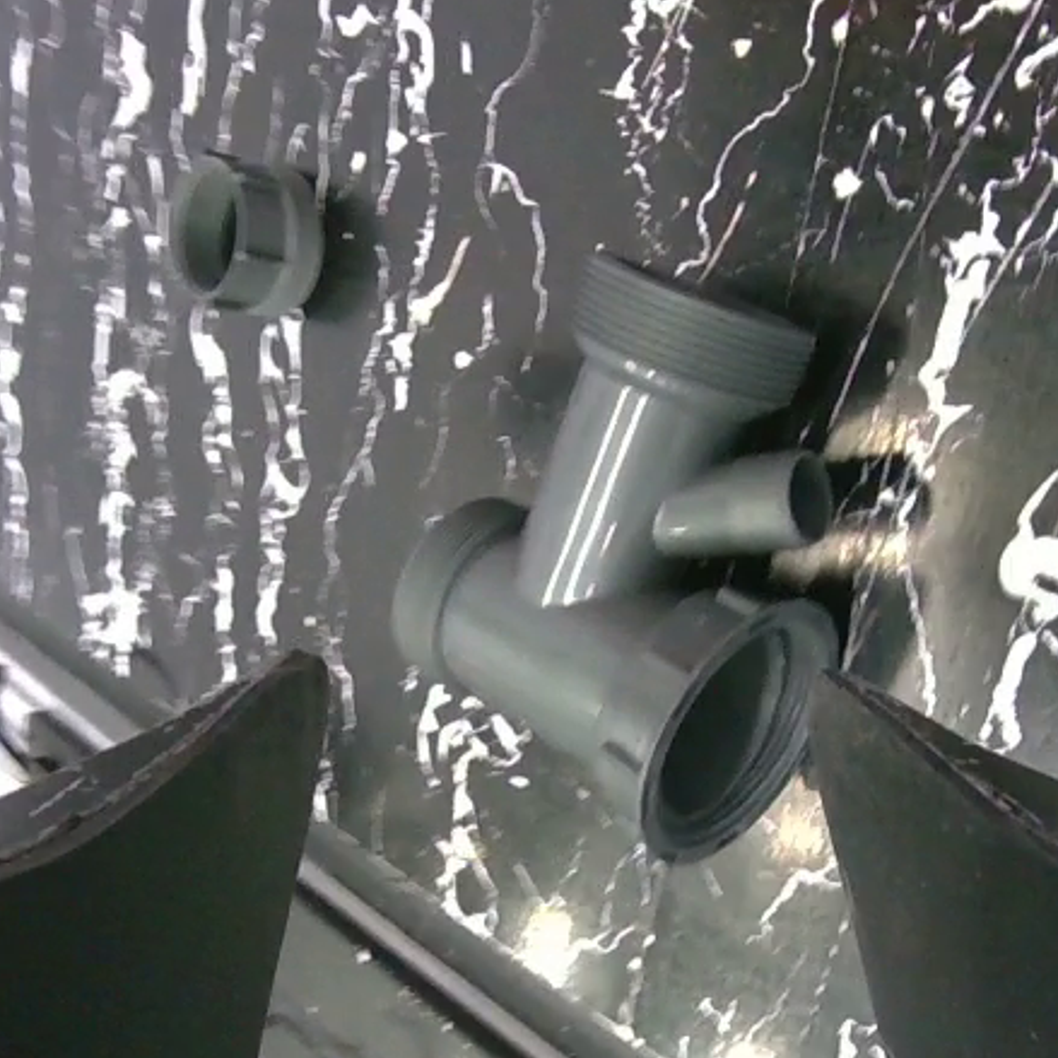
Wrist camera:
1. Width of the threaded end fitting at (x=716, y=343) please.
1.7 cm
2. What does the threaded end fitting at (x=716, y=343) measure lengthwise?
5.3 cm
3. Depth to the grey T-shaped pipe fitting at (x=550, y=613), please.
23.3 cm
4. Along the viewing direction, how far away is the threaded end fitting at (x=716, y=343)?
20.0 cm
